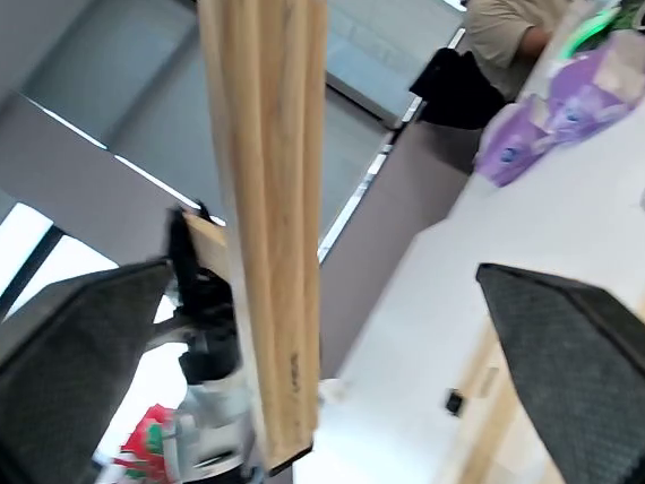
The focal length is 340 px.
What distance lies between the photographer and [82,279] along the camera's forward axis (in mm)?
66

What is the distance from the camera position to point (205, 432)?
1.109 ft

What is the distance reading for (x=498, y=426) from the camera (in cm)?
29.0

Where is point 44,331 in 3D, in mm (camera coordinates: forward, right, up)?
(54, -45, -15)

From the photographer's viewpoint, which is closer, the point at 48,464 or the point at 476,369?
the point at 48,464

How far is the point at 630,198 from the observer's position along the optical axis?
1.058 feet

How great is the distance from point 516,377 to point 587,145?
0.50 meters

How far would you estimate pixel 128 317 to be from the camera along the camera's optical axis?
0.07 metres

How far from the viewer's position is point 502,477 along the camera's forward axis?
258 millimetres

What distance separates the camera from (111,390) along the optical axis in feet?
0.22

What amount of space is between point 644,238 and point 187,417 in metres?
0.44

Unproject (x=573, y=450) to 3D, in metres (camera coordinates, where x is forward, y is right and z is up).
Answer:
(0.061, 0.045, -0.038)

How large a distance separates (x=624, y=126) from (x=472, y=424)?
379 mm

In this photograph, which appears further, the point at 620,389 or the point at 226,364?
the point at 226,364

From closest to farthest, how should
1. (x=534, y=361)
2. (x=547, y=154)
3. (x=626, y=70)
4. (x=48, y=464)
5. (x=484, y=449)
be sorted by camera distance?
(x=48, y=464), (x=534, y=361), (x=484, y=449), (x=626, y=70), (x=547, y=154)

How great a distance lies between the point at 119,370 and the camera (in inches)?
2.73

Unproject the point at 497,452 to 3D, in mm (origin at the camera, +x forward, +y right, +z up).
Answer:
(278, 143, -173)

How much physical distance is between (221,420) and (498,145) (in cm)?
59.5

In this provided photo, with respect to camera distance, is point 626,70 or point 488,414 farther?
point 626,70

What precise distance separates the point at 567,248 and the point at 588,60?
241 mm

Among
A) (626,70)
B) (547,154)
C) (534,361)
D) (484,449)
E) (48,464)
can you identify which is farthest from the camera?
(547,154)

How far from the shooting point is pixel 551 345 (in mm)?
68

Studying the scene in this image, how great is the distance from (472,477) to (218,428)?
0.783ft
